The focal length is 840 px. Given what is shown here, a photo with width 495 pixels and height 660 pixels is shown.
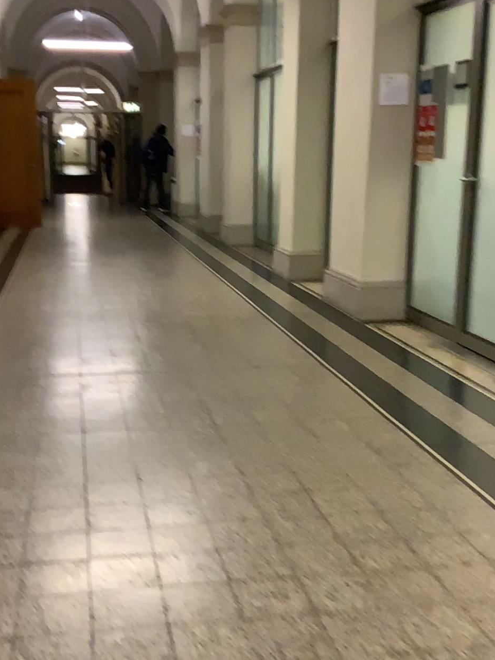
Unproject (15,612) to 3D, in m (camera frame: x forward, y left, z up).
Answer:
(2.25, 0.63, -0.76)

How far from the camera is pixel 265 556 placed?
103 inches

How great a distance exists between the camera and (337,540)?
8.96ft

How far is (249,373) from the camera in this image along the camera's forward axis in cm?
469

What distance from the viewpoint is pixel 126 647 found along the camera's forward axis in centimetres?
211

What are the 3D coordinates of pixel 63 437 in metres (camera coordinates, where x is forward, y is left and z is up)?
(3.64, 0.80, -0.47)

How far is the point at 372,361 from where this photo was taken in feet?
16.3

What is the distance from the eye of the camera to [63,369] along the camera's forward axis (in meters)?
4.67

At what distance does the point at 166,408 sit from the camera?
4.05 m

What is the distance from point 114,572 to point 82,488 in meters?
0.66

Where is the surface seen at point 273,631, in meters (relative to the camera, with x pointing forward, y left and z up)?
(2.20, -0.07, -0.78)

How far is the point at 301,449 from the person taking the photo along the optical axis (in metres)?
3.56

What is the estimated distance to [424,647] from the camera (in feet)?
7.05
